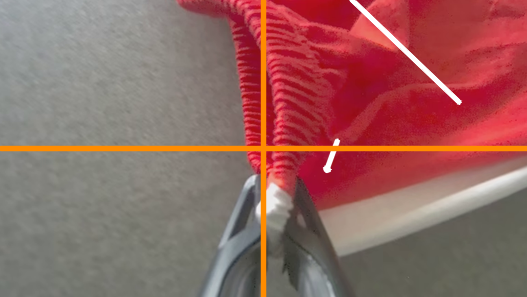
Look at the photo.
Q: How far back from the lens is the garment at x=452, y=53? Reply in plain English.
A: I'd say 169 millimeters.
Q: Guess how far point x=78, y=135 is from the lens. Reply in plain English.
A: Looks like 118 millimeters.
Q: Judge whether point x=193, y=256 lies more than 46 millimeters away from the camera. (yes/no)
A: yes
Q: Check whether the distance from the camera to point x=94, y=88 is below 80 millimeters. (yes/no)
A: no
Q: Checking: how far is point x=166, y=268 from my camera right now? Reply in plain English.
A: I'd say 109 millimeters.
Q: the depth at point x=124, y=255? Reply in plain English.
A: I'd estimate 107 millimeters.
